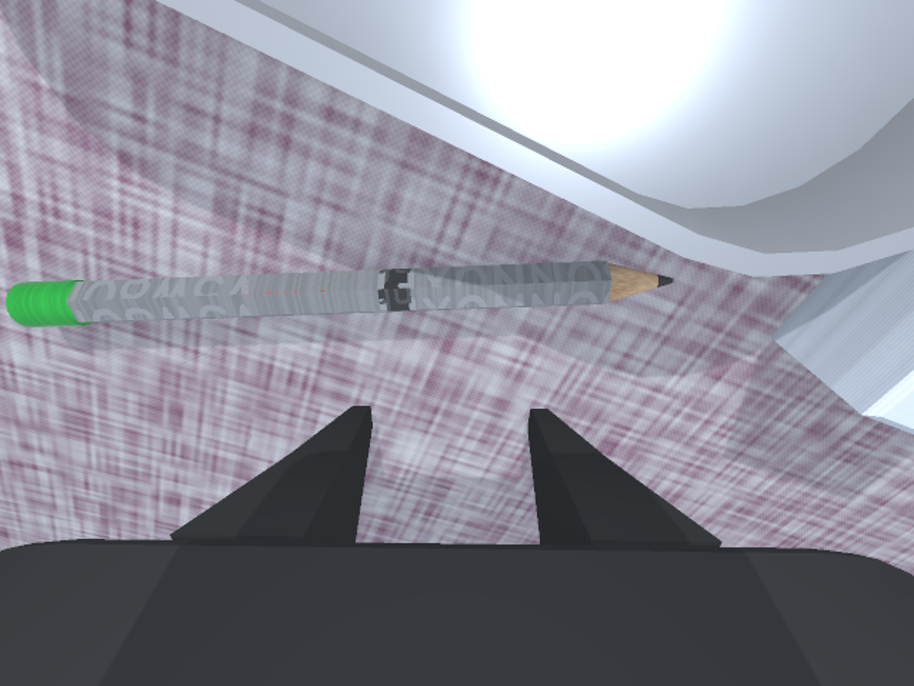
**Question:** Determine the left-right offset of the pencil from the fingertips.
**Answer:** 23 millimetres left.

**Question:** Find the gripper displacement, left-right and up-down in the camera view, that aligns it with the spot at (20, 468).
**Answer:** 121 millimetres left; 24 millimetres down.

**Question:** Estimate the sideways and vertical offset of the spot at (10, 82) from the gripper's line of sight.
**Answer:** 73 millimetres left; 69 millimetres up.

